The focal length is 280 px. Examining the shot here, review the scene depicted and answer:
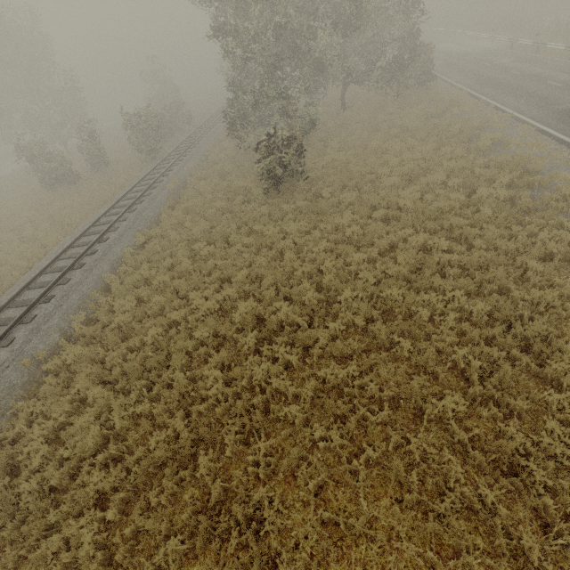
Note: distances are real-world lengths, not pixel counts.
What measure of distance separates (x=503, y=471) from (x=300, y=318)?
5.10 m

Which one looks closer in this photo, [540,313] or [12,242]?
[540,313]

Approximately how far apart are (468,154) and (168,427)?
16580 millimetres

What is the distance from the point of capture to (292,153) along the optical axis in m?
14.0

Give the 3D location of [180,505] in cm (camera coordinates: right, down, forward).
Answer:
(-206, 434, 561)

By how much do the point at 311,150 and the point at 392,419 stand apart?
55.5 feet

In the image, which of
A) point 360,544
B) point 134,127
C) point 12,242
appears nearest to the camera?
point 360,544

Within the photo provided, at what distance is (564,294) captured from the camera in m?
7.16

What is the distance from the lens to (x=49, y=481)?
20.9 feet

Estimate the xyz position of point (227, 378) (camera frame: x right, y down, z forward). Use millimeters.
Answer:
(-1476, 2392, 7324)

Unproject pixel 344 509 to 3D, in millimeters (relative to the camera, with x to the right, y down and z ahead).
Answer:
(1052, 3995, 5062)

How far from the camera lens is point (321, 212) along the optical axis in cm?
1219

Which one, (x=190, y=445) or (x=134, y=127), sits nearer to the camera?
(x=190, y=445)

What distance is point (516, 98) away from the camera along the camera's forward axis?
17.3 metres

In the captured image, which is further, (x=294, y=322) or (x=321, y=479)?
(x=294, y=322)

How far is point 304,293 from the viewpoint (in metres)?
8.94

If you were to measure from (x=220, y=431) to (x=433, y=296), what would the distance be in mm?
6158

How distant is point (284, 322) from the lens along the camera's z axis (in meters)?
8.20

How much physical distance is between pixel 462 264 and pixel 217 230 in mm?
9843

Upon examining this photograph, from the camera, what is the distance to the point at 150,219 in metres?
15.6

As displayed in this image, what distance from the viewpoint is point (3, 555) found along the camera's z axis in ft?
17.8

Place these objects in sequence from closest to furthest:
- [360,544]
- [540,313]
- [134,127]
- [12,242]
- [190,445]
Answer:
[360,544]
[190,445]
[540,313]
[12,242]
[134,127]
